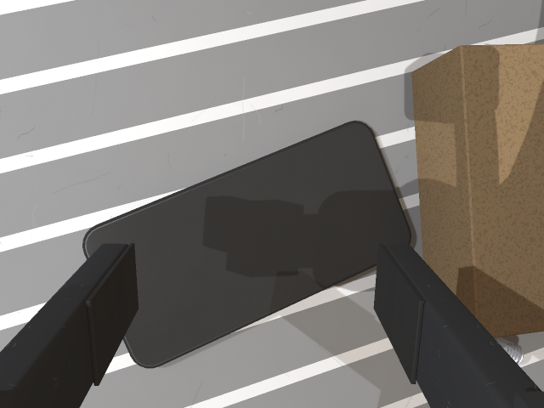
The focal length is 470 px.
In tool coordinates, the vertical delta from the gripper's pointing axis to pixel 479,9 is 10 cm up.
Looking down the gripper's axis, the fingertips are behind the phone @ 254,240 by 8 cm.
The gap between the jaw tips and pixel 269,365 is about 11 cm.
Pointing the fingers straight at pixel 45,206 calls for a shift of 10 cm to the left and 0 cm up.
